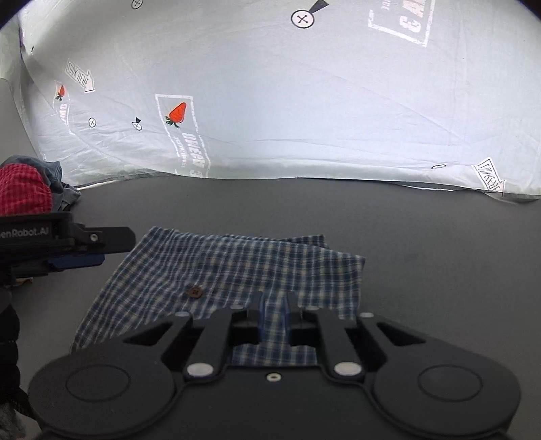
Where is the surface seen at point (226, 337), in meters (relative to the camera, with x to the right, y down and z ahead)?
(-0.015, 0.033, 0.072)

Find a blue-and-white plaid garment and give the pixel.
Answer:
(237, 267)

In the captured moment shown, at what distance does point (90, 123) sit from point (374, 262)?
70.5 cm

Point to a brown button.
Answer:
[194, 292]

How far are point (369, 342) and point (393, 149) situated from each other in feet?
1.194

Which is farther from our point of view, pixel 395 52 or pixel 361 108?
pixel 361 108

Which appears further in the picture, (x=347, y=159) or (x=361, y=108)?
(x=347, y=159)

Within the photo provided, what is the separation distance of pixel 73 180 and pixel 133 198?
39.1 centimetres

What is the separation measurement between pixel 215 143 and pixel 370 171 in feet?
0.924

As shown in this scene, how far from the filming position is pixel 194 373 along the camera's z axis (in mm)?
52

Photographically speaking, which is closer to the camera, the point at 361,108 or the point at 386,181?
the point at 361,108

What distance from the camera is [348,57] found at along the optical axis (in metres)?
0.256

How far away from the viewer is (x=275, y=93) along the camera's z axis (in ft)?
1.056

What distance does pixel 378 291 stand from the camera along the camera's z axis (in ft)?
0.859

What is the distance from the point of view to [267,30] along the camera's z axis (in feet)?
0.824

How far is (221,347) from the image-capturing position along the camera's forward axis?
2.55 inches

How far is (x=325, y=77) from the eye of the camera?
0.286m

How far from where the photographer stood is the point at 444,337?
0.201 m

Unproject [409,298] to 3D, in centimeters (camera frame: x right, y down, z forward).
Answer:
(15.0, 7.4, 24.6)
